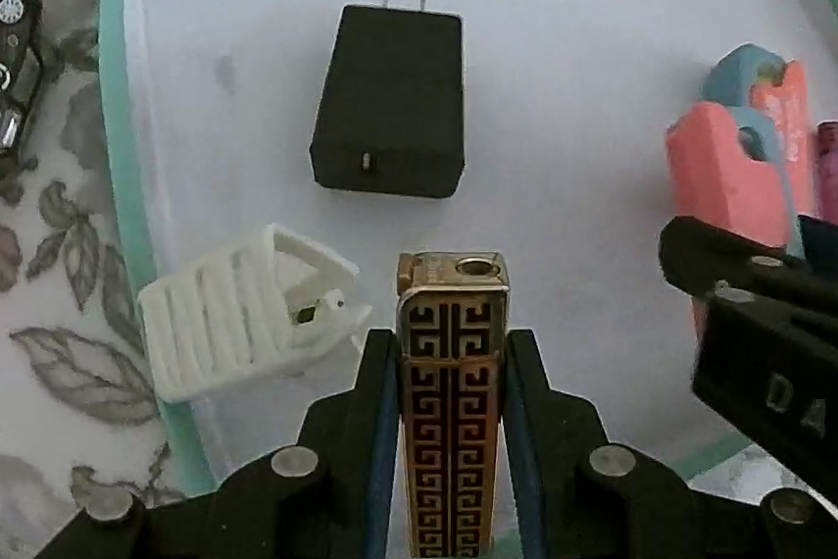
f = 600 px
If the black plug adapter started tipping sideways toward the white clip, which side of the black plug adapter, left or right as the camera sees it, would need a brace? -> Left.
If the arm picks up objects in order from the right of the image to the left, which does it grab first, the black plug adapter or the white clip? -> The black plug adapter.
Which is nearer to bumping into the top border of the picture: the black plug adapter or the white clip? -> The black plug adapter.
